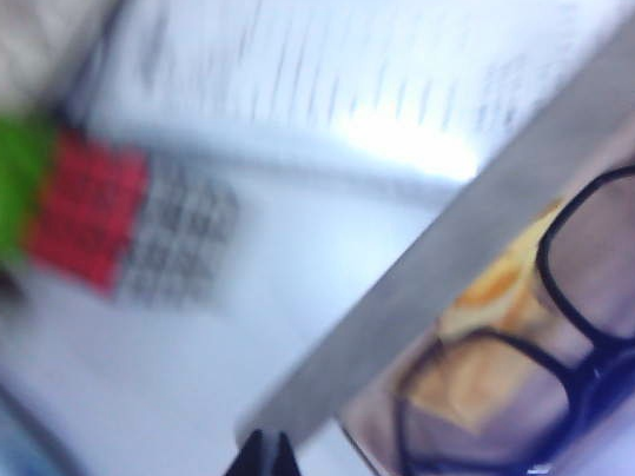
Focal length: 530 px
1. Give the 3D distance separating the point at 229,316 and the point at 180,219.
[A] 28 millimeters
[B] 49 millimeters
[B]
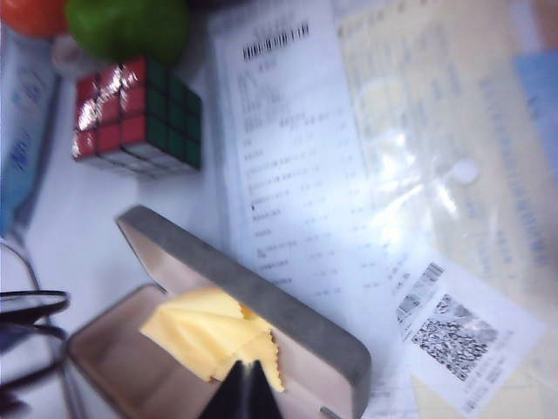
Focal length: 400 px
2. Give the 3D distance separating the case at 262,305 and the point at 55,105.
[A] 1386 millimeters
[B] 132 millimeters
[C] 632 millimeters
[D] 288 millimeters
[D]
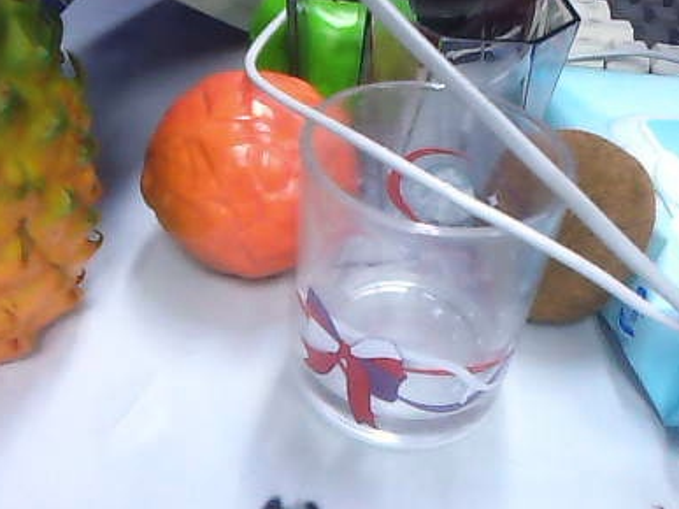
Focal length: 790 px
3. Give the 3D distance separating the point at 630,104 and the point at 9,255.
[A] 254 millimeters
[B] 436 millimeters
[A]
